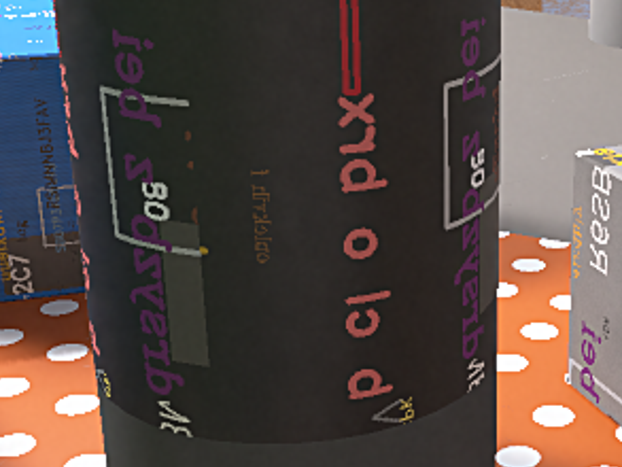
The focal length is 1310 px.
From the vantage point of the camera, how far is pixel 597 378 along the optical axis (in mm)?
342

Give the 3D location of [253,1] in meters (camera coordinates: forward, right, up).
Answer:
(0.228, -0.009, 0.039)

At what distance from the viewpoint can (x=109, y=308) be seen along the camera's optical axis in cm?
26.9

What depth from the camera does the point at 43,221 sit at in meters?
0.424

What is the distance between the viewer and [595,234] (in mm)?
331

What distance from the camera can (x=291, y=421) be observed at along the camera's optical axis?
25.7 cm

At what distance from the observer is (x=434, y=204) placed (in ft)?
0.824

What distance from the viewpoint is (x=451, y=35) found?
0.797 ft

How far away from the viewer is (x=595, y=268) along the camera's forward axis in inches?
13.13

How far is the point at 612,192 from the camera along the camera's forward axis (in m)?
0.319
